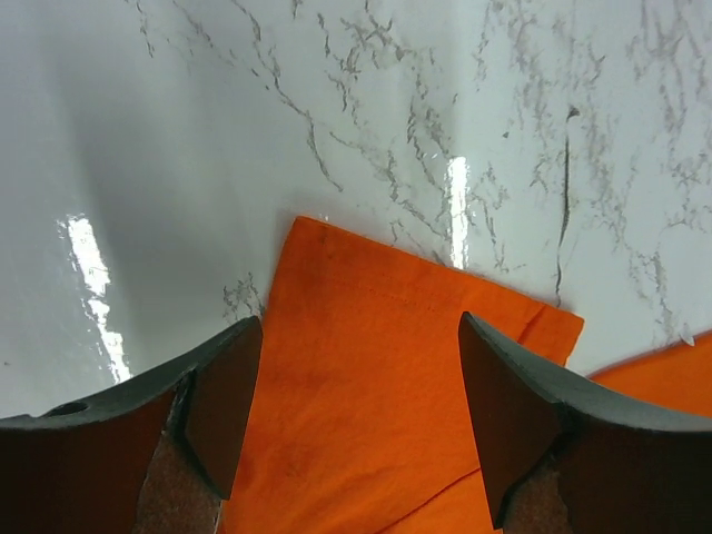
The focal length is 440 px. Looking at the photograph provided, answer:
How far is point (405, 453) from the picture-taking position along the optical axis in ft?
0.686

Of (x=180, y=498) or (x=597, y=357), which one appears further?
(x=597, y=357)

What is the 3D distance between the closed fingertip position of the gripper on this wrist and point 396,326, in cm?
4.0

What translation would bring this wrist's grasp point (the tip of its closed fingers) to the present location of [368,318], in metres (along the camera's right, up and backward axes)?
(0.004, -0.002, -0.029)

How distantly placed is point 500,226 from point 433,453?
116mm

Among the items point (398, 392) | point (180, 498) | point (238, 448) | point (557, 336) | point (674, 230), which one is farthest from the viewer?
point (674, 230)

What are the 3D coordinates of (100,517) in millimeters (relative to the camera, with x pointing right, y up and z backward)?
(-38, -37, -63)

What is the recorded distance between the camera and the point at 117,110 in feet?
0.413

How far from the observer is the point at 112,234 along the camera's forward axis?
135mm

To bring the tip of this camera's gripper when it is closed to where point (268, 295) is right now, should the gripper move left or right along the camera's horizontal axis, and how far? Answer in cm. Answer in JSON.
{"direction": "left", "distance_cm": 3.3}

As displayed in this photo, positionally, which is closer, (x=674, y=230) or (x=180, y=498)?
(x=180, y=498)

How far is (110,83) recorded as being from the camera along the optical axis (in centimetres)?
12.4

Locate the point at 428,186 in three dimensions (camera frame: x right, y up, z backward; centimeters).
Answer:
(2.6, 3.3, -17.4)

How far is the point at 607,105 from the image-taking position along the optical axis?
19.7 cm

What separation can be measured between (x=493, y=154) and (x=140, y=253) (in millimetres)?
139

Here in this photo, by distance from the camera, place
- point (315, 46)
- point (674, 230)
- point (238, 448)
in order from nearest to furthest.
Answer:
point (238, 448)
point (315, 46)
point (674, 230)

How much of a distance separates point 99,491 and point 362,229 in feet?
0.403

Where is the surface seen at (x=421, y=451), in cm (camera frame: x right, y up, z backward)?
(2.9, -8.9, -21.3)

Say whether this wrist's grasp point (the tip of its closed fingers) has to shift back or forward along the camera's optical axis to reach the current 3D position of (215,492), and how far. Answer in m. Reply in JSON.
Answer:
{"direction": "back", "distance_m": 0.047}

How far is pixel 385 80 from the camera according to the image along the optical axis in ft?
0.506

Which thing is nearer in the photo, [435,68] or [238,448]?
[238,448]

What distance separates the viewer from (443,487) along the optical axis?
0.228 m

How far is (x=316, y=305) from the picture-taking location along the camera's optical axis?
6.62 inches

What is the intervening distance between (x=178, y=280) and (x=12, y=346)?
52mm

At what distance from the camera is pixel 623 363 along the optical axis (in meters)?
0.262

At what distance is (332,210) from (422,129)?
4.6 centimetres

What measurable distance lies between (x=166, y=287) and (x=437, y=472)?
0.163 meters
